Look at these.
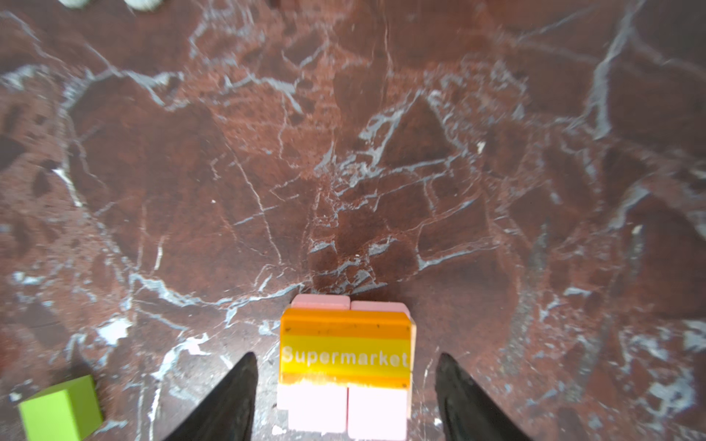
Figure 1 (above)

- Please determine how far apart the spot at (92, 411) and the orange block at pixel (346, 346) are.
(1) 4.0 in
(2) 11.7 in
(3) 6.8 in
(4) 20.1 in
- 3
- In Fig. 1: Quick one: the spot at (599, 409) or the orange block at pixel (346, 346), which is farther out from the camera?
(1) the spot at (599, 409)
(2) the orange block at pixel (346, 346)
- 1
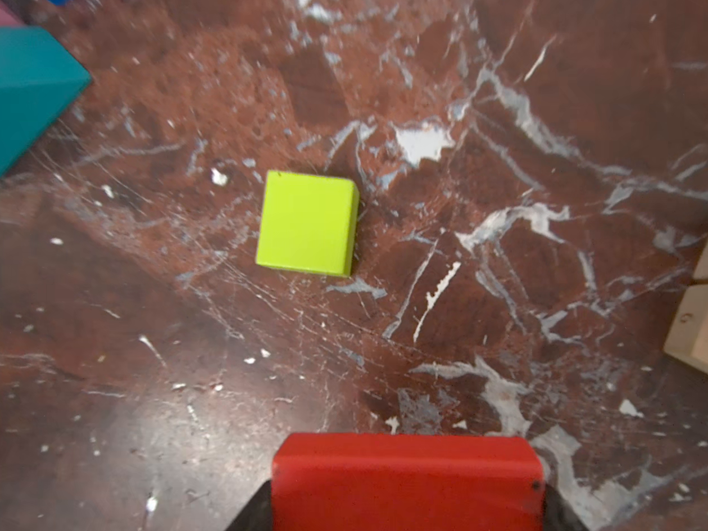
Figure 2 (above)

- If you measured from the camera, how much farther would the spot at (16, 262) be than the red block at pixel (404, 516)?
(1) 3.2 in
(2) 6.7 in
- 1
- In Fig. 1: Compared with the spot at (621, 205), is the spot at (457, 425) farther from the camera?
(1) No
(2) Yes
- 1
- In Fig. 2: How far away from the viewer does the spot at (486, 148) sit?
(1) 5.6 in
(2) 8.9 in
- 1
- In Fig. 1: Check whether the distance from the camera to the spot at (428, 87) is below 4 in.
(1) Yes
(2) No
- 2
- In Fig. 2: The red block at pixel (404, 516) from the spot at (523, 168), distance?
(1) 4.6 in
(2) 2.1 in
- 1
